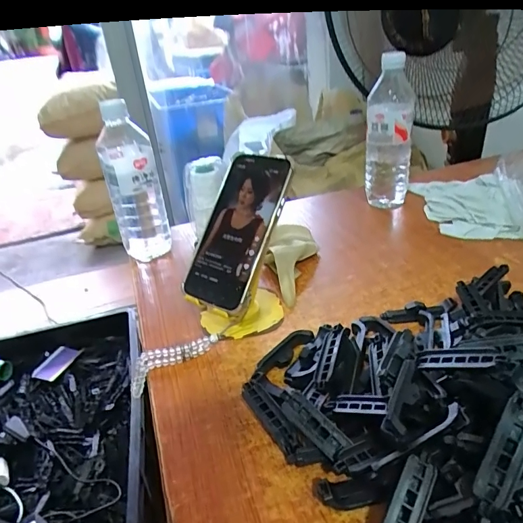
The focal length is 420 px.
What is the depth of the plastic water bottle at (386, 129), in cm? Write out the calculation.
Edges: (392, 51), (388, 209)
True span across the view ≈ 24.8 cm
Span in the image = sqrt((392 - 388)^2 + (209 - 51)^2) = 158 px
Depth = focal length * true span / span in the image = 420 * 24.8 / 158 = 65.9 cm
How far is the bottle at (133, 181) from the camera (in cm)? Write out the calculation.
Edges: (110, 99), (153, 259)
True span across the view ≈ 22.4 cm
Span in the image = sqrt((153 - 110)^2 + (259 - 99)^2) = 166 px
Depth = focal length * true span / span in the image = 420 * 22.4 / 166 = 56.7 cm
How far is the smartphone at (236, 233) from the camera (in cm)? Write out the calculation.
Edges: (269, 156), (210, 305)
True span across the view ≈ 16.7 cm
Span in the image = sqrt((269 - 210)^2 + (305 - 156)^2) = 160 px
Depth = focal length * true span / span in the image = 420 * 16.7 / 160 = 43.8 cm
